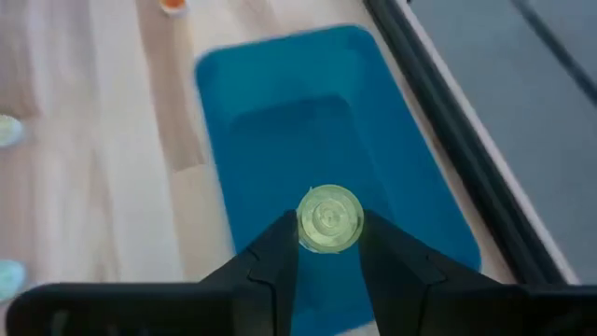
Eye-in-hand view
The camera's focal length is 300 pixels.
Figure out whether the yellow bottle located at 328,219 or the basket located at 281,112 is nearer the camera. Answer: the yellow bottle
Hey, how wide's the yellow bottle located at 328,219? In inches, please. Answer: 0.9 in
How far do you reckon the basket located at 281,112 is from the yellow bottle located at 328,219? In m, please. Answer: 0.179 m
